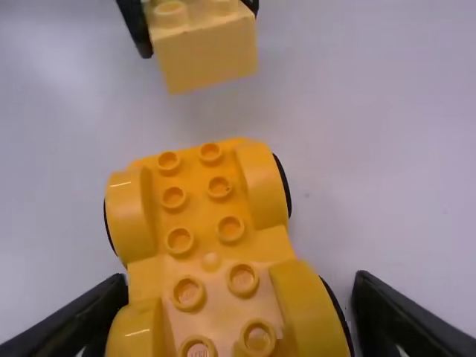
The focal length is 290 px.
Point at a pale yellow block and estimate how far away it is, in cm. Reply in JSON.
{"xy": [207, 56], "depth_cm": 9.4}
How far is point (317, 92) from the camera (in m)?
0.16
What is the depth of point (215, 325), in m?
0.08
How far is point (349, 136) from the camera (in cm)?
14.3
